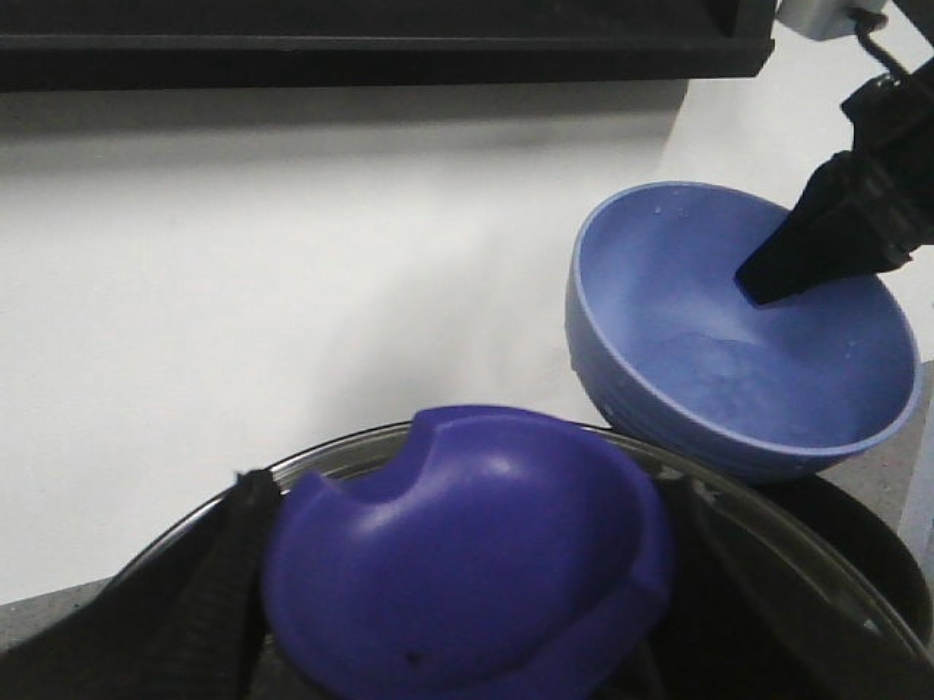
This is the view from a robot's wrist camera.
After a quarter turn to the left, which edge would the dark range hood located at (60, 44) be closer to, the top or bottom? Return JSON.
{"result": "bottom"}
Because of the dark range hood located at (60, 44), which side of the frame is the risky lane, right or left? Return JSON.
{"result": "left"}
